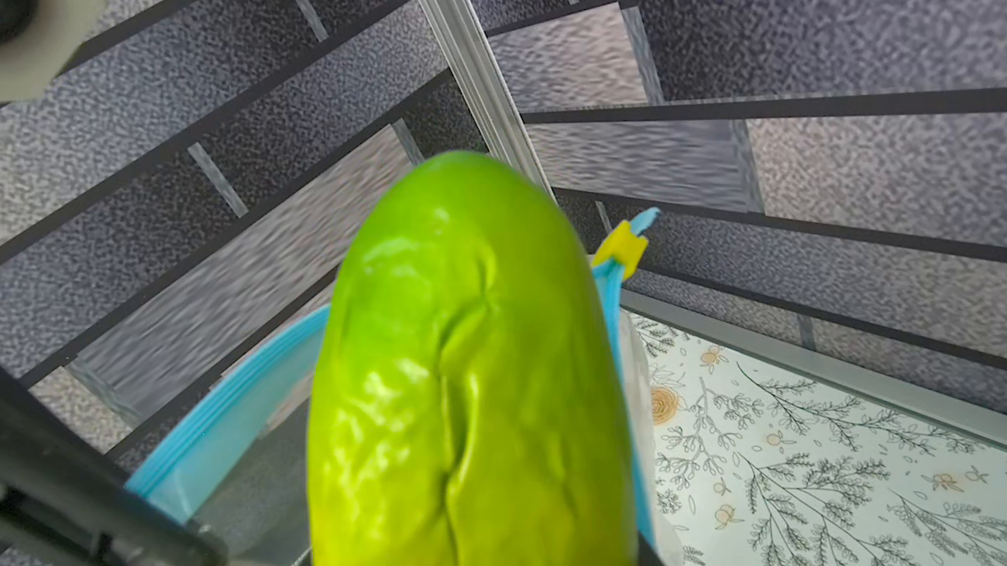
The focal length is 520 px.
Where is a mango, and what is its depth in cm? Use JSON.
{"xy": [470, 432], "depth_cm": 6.7}
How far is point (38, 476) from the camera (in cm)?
7.4
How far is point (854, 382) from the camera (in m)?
0.407
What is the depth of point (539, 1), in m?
0.464
